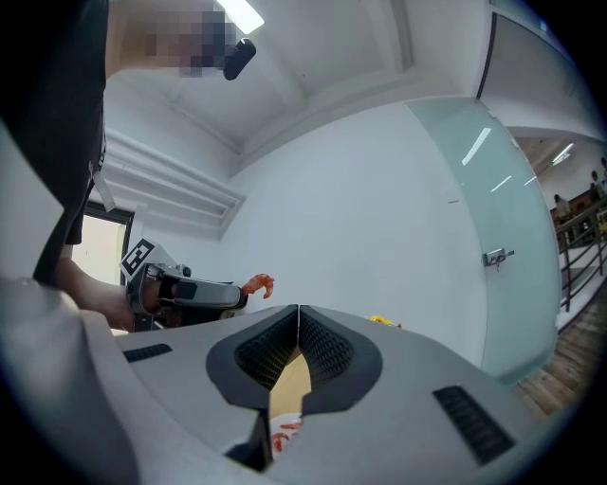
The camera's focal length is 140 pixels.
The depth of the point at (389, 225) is 2.8 ft.
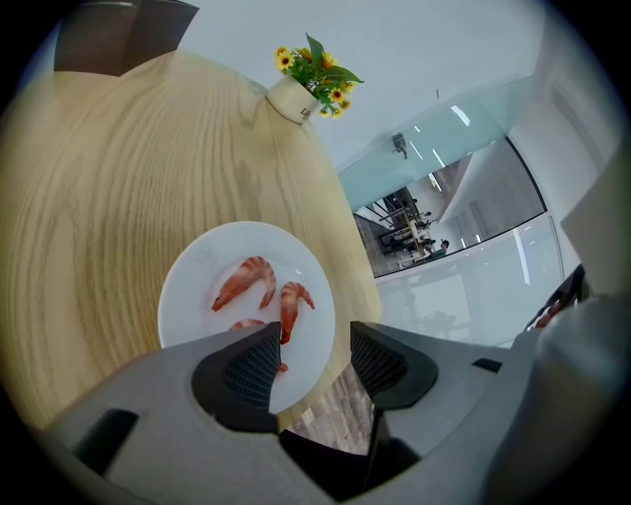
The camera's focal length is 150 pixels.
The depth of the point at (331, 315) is 0.5 ft.
